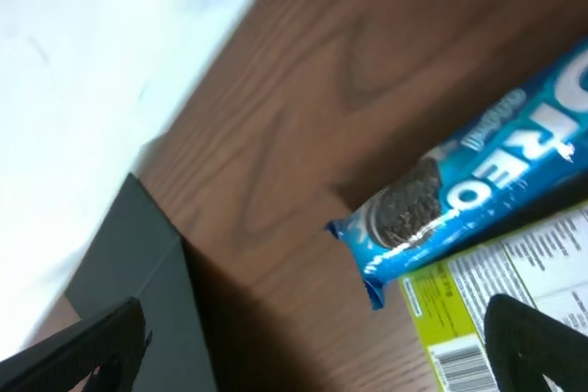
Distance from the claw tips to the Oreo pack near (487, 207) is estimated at 10.3 cm.
